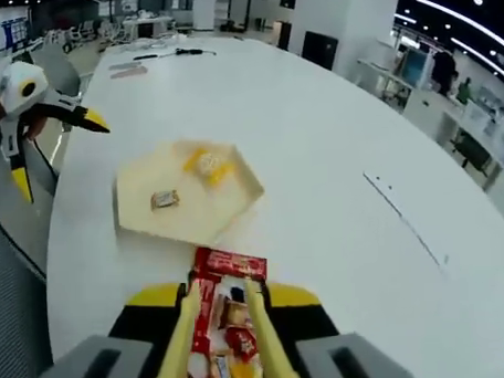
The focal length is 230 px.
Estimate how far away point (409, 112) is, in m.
1.622
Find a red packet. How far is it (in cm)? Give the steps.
Pixel: (216, 262)
Edges: (194, 259), (267, 268)
Size in the image = sqrt((267 - 194)^2 + (268 - 259)^2) = 74 px
Actual size ≈ 8.6 cm
Depth = focal length * actual size / size in the image = 230 * 8.6 / 74 = 26.7 cm
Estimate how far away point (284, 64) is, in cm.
105.1
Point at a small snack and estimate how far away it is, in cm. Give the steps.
Pixel: (161, 199)
Edges: (150, 202), (178, 196)
Size in the image = sqrt((178 - 150)^2 + (202 - 196)^2) = 29 px
Actual size ≈ 4.2 cm
Depth = focal length * actual size / size in the image = 230 * 4.2 / 29 = 33.3 cm
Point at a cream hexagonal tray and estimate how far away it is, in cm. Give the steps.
Pixel: (206, 210)
Edges: (117, 183), (256, 200)
Size in the image = sqrt((256 - 117)^2 + (200 - 183)^2) = 140 px
Actual size ≈ 20.4 cm
Depth = focal length * actual size / size in the image = 230 * 20.4 / 140 = 33.5 cm
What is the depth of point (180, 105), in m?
0.576
